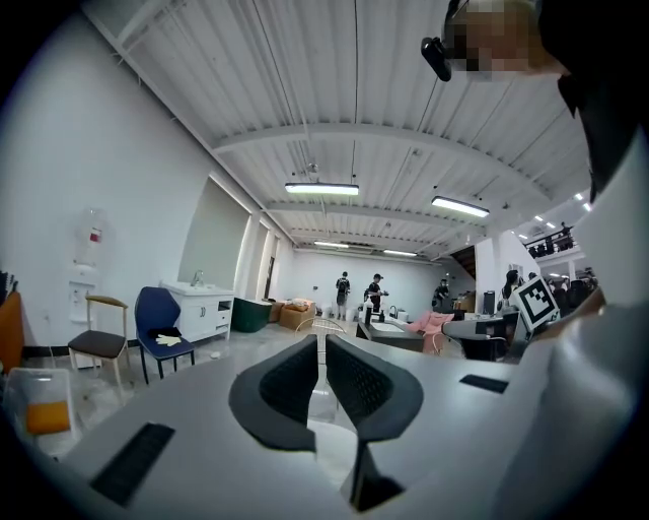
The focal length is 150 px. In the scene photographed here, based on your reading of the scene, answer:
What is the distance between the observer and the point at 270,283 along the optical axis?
464.6 centimetres

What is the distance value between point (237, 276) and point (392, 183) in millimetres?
3608

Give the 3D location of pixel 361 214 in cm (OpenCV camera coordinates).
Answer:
(91.9, -100.2, 315.2)

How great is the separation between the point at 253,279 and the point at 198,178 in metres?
2.77

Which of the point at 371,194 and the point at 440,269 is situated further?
the point at 440,269

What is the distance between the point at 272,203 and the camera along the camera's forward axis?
11.427ft

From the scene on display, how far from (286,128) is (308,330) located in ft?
12.62

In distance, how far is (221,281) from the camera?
269.2 centimetres

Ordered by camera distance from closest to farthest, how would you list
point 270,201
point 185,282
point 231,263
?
1. point 185,282
2. point 231,263
3. point 270,201

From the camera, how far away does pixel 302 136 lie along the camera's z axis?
4.765 ft

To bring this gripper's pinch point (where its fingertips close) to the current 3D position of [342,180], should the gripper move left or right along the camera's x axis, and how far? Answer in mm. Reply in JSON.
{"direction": "right", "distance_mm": 396}

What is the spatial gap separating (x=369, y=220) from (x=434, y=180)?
1.92 metres

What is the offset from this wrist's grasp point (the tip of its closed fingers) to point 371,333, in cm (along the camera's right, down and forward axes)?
(43.1, 54.7, 105.6)

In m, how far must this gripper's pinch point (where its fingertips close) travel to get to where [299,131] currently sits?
2.04

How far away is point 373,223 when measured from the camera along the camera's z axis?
3.89 m

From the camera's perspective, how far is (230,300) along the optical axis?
2.18 metres

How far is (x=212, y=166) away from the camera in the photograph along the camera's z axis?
190.4cm

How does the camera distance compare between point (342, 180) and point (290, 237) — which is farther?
point (290, 237)

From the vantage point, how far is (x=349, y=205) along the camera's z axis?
10.551ft

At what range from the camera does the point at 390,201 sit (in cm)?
280.7

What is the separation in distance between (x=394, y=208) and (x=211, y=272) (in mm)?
3843

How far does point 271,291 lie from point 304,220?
7.860ft

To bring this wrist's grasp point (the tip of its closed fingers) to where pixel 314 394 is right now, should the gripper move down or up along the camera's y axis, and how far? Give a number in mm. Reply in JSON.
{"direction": "down", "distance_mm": 1263}

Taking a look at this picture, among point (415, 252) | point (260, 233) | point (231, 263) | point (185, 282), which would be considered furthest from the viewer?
point (415, 252)

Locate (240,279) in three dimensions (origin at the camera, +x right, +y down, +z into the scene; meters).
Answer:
(-1.731, 0.410, 3.187)

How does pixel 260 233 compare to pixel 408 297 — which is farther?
pixel 408 297

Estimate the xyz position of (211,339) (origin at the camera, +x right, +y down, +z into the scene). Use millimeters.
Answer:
(-1618, 1184, 1889)
